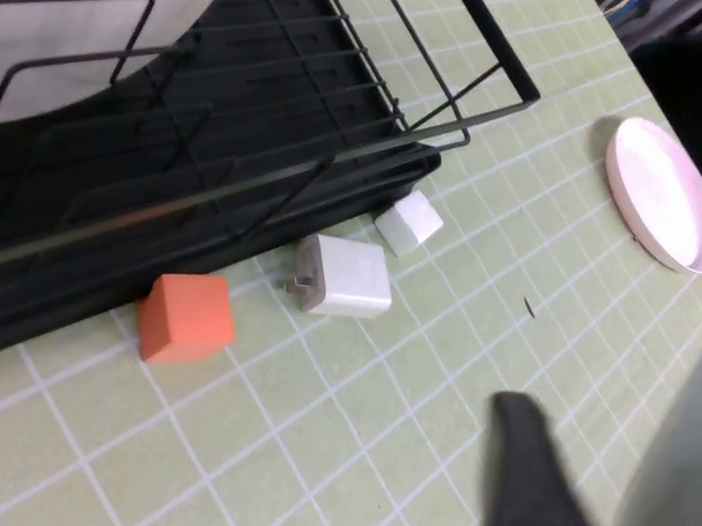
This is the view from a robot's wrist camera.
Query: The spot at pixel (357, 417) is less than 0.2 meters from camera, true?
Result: No
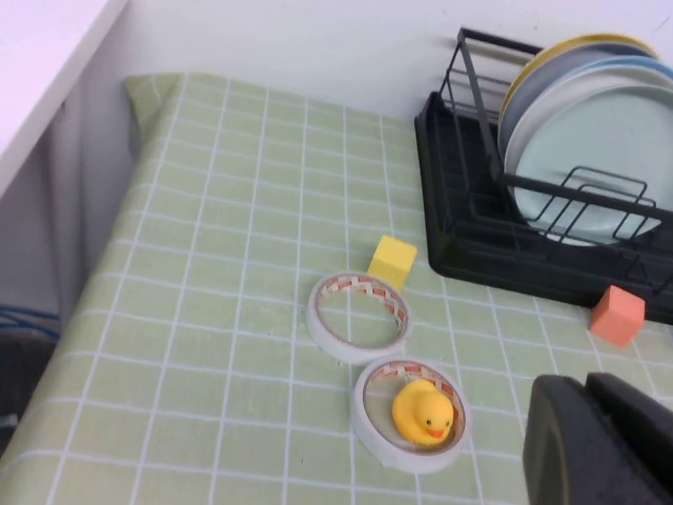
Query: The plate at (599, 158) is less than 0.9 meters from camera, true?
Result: Yes
